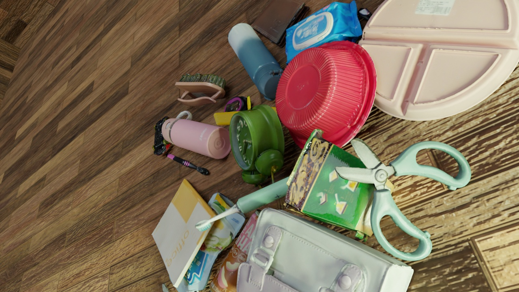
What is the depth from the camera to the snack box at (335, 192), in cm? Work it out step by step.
Edge pixels: (285, 196), (372, 233)
Actual size across the view ~ 12.9 cm
Apparent size = sqrt((372 - 285)**2 + (233 - 196)**2) = 95 px
Focal length ~ 370 px
Distance from the camera = focal length * actual size / apparent size = 370 * 12.9 / 95 = 50.2 cm
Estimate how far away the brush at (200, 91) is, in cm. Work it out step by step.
Edge pixels: (174, 84), (225, 84)
Actual size across the view ~ 11.9 cm
Apparent size = 225 - 174 = 51 px
Distance from the camera = focal length * actual size / apparent size = 370 * 11.9 / 51 = 86.3 cm
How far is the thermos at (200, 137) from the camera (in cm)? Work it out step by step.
Edge pixels: (164, 120), (230, 151)
Actual size across the view ~ 15.9 cm
Apparent size = sqrt((230 - 164)**2 + (151 - 120)**2) = 73 px
Distance from the camera = focal length * actual size / apparent size = 370 * 15.9 / 73 = 80.6 cm
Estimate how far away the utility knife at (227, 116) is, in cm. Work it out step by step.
Edge pixels: (214, 119), (277, 113)
Actual size across the view ~ 12.2 cm
Apparent size = sqrt((277 - 214)**2 + (119 - 113)**2) = 63 px
Distance from the camera = focal length * actual size / apparent size = 370 * 12.2 / 63 = 71.7 cm
